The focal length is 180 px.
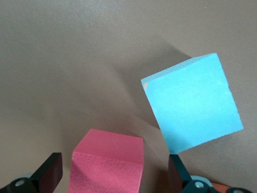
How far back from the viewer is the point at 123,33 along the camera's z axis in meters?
0.189

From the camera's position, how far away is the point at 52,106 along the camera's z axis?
20.4 centimetres

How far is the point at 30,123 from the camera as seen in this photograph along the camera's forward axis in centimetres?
20.9

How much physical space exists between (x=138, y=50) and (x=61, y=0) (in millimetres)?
97

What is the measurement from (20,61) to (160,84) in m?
0.161

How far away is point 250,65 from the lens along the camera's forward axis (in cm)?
18.5

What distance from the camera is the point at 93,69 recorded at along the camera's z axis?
0.196 metres

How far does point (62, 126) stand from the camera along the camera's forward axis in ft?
0.678

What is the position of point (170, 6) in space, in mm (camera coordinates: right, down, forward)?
(43, -91, 183)

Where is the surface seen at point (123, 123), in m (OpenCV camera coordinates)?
(-0.005, 0.030, 0.202)

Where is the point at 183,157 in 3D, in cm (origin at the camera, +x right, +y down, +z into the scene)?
(6.1, 6.8, 20.3)

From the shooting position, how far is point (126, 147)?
167 mm

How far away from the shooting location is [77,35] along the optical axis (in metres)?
0.193

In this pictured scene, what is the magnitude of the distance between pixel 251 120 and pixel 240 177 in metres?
0.065

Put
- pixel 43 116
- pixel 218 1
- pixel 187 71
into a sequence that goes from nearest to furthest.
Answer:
pixel 187 71
pixel 218 1
pixel 43 116

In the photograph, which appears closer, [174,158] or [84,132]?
[174,158]

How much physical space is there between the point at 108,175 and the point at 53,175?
1.61 inches

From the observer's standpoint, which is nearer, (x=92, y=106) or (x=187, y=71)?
(x=187, y=71)

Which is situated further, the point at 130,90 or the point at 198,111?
the point at 130,90

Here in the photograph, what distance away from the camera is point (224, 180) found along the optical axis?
0.203 metres

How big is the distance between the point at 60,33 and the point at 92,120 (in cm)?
10.0

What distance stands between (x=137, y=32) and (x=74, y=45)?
70 mm

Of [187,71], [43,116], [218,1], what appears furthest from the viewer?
[43,116]
